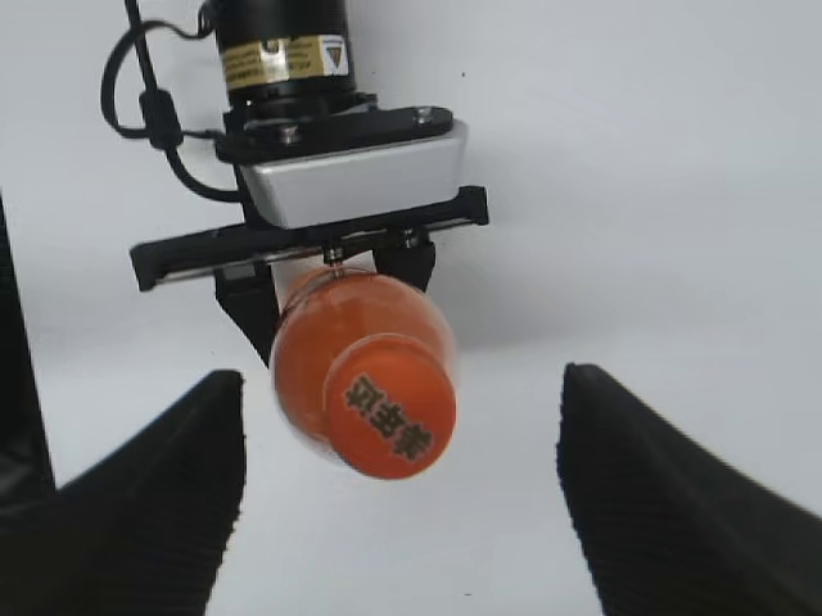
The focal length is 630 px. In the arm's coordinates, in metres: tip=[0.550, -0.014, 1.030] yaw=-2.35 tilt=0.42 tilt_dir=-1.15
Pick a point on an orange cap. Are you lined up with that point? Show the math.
Orange cap: pixel (388, 408)
Spot straight below the gripper: (388, 391)
Gap right in the image: about 0.000 m
Gap up in the image: about -0.004 m
Image right, in the arm's axes = (cos(yaw), sin(yaw)) = (cos(-2.35), sin(-2.35)) = (-0.703, -0.711)
Image up, in the arm's axes = (-sin(yaw), cos(yaw)) = (0.711, -0.703)
Move = gap right * image right + gap up * image up = 0.000 * (-0.703, -0.711) + (-0.004) * (0.711, -0.703) = (-0.003, 0.003) m
Goal = tip + move = (0.550, -0.014) + (-0.003, 0.003) = (0.547, -0.011) m
Length of the move = sqrt((-0.003)^2 + 0.003^2) = 0.004 m
Lined up (within 0.02 m)? 0.004 < 0.02, so yes
